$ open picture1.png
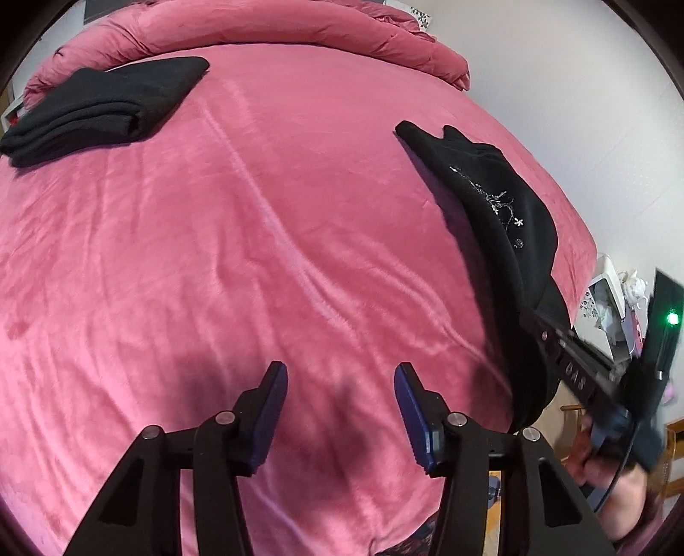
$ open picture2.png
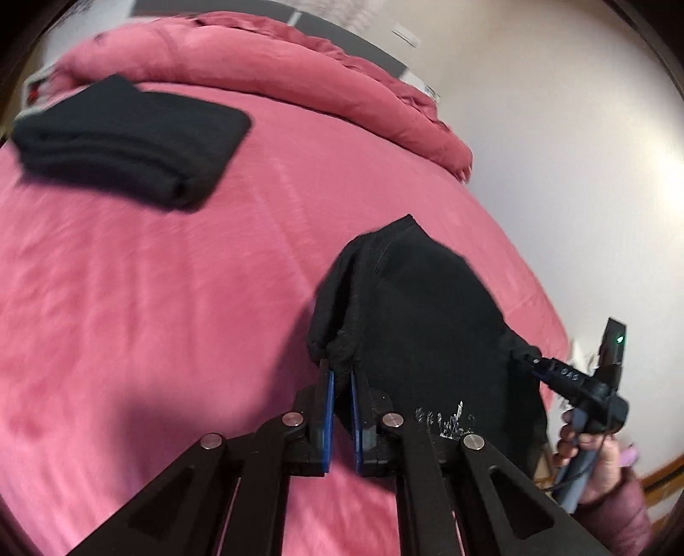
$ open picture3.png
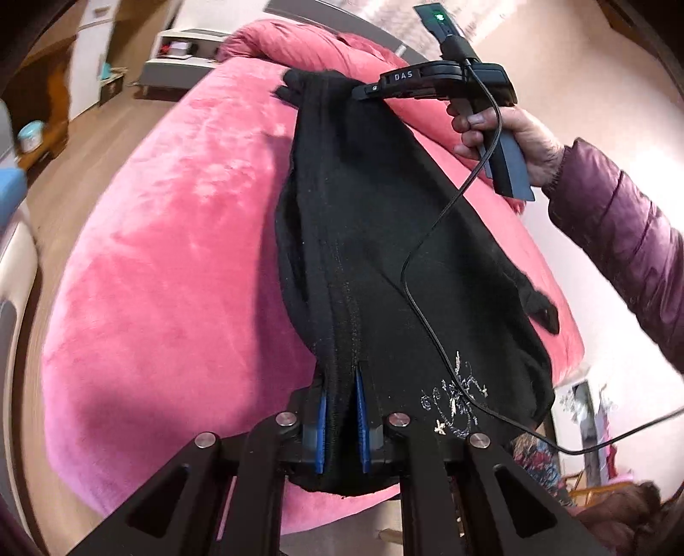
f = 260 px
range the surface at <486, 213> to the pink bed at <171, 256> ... 797 mm
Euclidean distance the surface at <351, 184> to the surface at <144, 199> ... 189 mm
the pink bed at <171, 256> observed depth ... 165 mm
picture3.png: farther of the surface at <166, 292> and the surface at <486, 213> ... The surface at <486, 213>
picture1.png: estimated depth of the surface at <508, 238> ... 249 mm
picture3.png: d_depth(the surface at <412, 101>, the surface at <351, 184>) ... 520 mm
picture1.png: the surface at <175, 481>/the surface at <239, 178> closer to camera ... The surface at <175, 481>
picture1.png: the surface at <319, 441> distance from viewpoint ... 156 mm
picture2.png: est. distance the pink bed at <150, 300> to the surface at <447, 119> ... 2332 mm
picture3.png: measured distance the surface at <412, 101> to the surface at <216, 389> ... 1020 mm
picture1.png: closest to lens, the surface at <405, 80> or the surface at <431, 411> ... The surface at <431, 411>
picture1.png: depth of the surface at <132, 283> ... 146 mm
